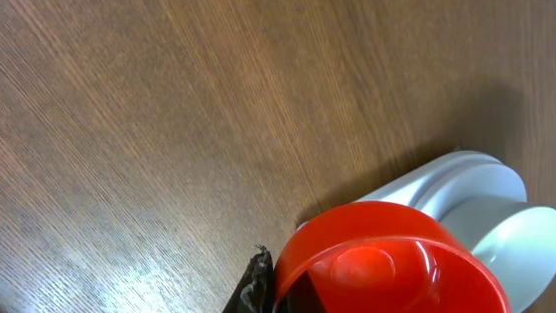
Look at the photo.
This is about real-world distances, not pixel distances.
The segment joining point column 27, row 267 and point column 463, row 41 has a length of 0.379 m.
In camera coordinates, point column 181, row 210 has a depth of 0.245 m.
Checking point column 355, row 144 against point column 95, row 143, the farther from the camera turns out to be point column 355, row 144.
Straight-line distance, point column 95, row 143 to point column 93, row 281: 0.110 m.
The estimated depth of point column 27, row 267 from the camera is 0.225 m.
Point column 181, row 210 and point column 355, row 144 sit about 0.151 m from each other.
